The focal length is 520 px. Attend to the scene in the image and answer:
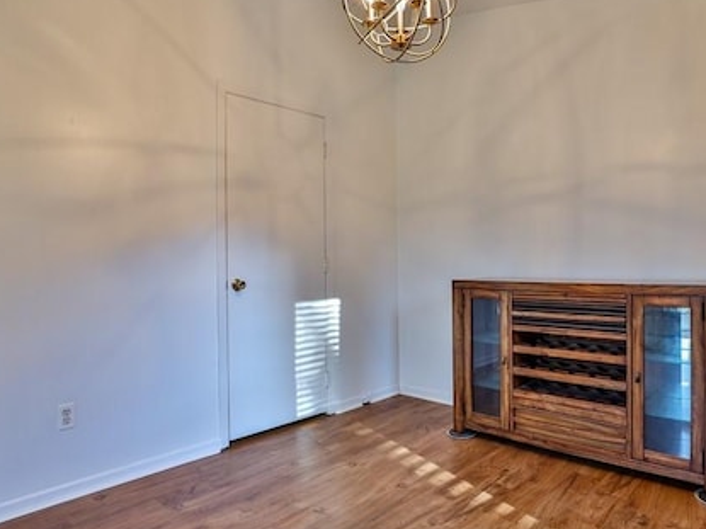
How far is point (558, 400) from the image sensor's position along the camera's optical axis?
279 centimetres

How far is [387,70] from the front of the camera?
4034 millimetres

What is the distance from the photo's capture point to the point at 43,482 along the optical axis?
2400 millimetres

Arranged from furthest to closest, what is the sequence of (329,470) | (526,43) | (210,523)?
1. (526,43)
2. (329,470)
3. (210,523)

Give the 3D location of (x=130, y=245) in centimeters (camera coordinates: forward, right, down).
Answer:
(264, -109, -9)

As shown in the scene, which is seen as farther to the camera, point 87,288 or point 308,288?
point 308,288

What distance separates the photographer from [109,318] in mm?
2588

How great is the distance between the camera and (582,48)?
3177mm

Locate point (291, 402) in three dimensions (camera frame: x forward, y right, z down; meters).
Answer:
(3.43, -0.39, 0.89)

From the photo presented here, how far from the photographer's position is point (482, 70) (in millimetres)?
3613

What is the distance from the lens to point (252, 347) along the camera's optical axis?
320 centimetres

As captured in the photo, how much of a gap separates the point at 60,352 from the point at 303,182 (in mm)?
1695

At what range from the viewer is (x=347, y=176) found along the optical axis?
12.3ft

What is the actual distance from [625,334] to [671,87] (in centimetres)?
147

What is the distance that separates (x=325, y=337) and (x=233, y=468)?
1.09 m

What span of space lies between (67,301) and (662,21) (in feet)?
11.4

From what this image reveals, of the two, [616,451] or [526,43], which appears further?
[526,43]

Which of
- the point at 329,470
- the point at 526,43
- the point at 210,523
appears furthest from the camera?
the point at 526,43

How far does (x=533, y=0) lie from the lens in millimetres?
3332

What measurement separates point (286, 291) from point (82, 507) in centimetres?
153

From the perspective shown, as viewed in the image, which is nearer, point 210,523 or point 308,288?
point 210,523

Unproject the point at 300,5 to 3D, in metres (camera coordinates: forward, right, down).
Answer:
(3.38, -0.33, -1.67)

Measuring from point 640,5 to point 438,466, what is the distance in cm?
289
